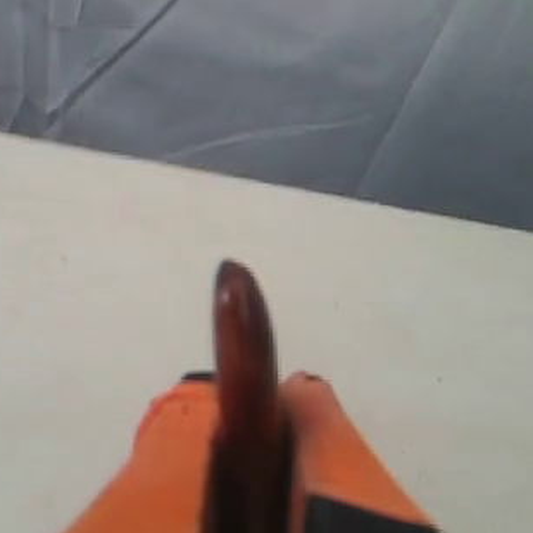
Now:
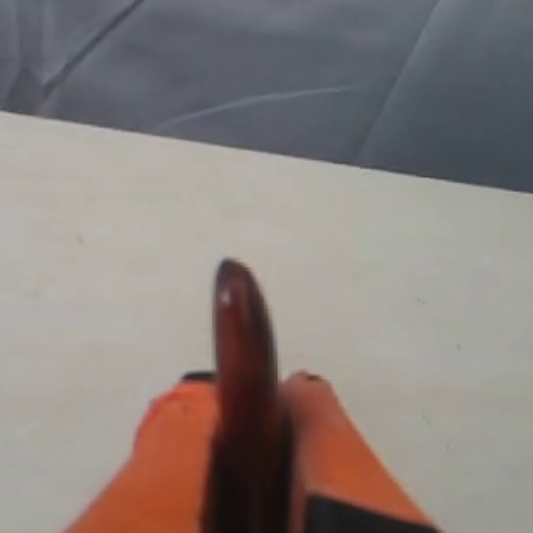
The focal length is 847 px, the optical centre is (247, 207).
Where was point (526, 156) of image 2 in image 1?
[526, 196]
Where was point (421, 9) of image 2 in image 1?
[420, 47]
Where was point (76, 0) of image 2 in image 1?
[81, 32]
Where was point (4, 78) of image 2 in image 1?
[8, 108]
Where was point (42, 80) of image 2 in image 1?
[45, 110]
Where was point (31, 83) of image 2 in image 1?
[35, 113]
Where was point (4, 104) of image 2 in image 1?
[8, 132]
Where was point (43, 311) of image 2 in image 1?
[32, 327]
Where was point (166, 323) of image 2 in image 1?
[154, 343]
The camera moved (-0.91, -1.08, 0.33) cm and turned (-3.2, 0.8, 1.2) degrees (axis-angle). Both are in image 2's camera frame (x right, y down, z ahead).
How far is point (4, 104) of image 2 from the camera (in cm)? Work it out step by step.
Match in image 1: (8, 132)
Lens distortion: small
With the camera's turn undone = (8, 132) rotated by (3.2, -0.8, -1.2) degrees = (-8, 89)
Parallax in y = 89 - 104 = -15 px
Pixels from centre = 89 - 207 = -118 px
Depth = (focal length * move down - pixels from centre * move ahead) / parallax = (847 * (-1.08) - (-118) * 0.33) / (-15) = (-914.76 - (-38.94)) / (-15) = -875.82 / (-15) = 58.4 cm
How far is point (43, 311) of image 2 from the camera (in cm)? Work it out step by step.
Match in image 1: (32, 327)
Lens distortion: small
With the camera's turn undone = (32, 327) rotated by (3.2, -0.8, -1.2) degrees = (23, 284)
Parallax in y = 284 - 311 = -27 px
Pixels from centre = 284 - 207 = 77 px
Depth = (focal length * move down - pixels from centre * move ahead) / parallax = (847 * (-1.08) - 77 * 0.33) / (-27) = (-914.76 - 25.41) / (-27) = -940.17 / (-27) = 34.8 cm
